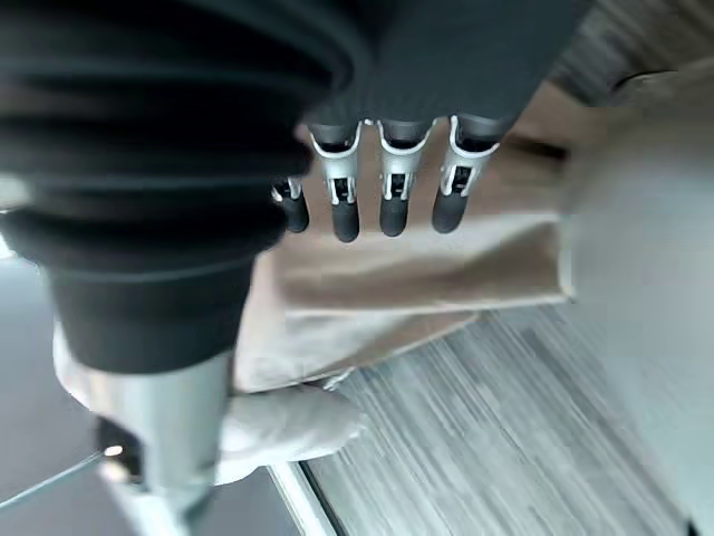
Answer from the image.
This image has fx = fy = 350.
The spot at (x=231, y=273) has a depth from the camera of 6.7 centimetres.
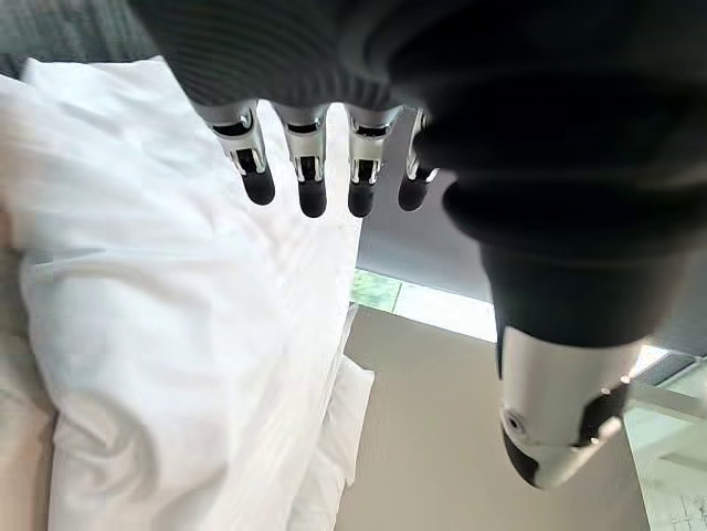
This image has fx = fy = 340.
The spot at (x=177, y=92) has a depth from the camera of 37.1 centimetres.
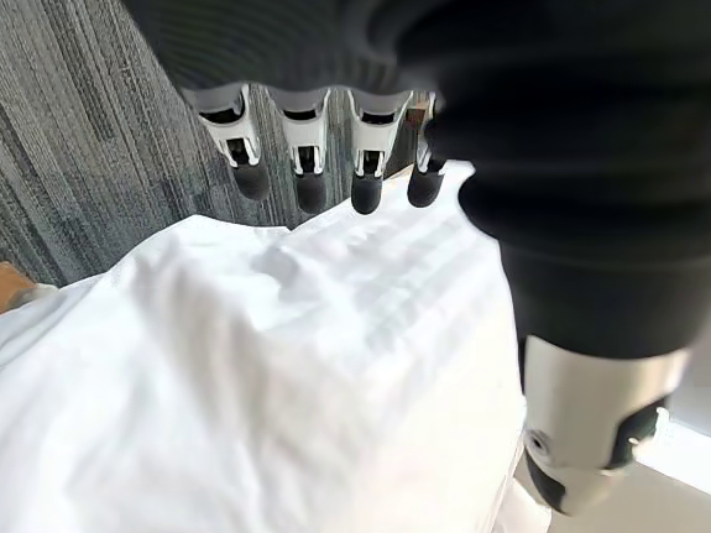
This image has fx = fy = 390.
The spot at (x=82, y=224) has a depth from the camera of 51.8 centimetres.
